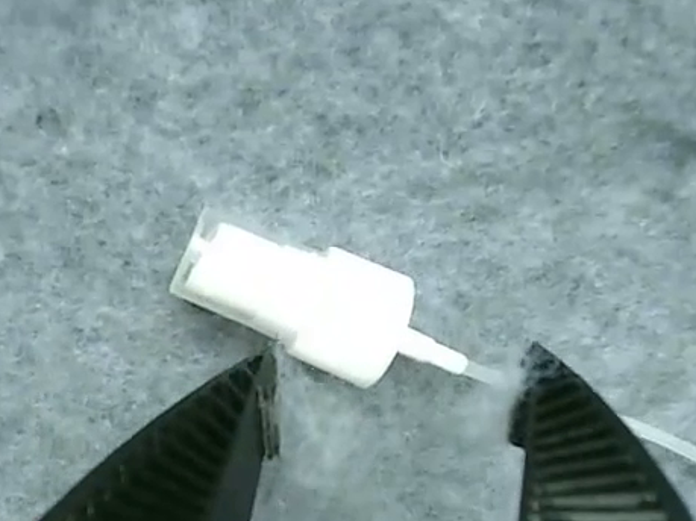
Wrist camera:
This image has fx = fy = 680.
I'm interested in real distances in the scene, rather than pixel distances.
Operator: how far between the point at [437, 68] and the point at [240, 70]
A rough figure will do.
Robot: 4 cm
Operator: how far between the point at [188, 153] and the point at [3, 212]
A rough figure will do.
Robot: 4 cm
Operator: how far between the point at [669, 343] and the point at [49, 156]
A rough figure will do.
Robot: 13 cm
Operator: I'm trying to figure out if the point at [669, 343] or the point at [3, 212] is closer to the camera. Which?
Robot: The point at [3, 212]
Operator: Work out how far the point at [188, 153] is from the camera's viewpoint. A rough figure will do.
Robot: 13 cm
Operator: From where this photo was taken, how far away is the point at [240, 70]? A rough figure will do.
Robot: 12 cm
